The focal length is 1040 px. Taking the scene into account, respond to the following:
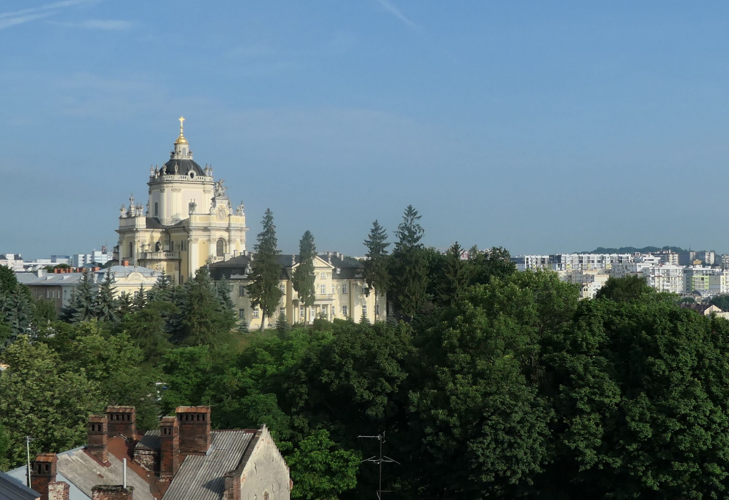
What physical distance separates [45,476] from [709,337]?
79.0 ft

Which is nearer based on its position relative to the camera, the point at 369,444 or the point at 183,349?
the point at 369,444

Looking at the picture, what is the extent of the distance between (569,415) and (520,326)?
7.53 metres

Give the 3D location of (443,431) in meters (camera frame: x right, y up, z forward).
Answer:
(3.08, -7.10, 40.23)

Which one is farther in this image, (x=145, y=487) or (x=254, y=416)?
(x=254, y=416)

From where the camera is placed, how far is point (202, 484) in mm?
31364

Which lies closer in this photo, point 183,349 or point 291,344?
point 291,344

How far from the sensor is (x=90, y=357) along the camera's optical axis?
65887mm

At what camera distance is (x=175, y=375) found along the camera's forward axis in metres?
64.8

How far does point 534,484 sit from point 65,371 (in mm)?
31537

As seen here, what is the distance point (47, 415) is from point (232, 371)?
914 cm

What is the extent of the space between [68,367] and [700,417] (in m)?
39.0

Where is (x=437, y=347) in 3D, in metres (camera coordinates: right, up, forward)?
(3.37, -4.51, 47.59)

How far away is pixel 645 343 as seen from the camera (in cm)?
3901

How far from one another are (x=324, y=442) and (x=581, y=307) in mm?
12653

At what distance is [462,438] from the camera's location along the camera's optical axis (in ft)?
130

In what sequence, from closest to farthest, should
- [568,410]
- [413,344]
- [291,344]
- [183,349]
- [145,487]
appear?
1. [145,487]
2. [568,410]
3. [413,344]
4. [291,344]
5. [183,349]

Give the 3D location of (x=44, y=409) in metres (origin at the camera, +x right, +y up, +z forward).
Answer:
(-15.56, -7.88, 53.29)

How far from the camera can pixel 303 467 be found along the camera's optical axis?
134 ft

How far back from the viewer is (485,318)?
46435 mm

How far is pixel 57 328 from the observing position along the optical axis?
80.4 m

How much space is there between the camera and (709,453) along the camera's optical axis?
34.7m

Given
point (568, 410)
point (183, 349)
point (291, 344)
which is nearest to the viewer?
point (568, 410)
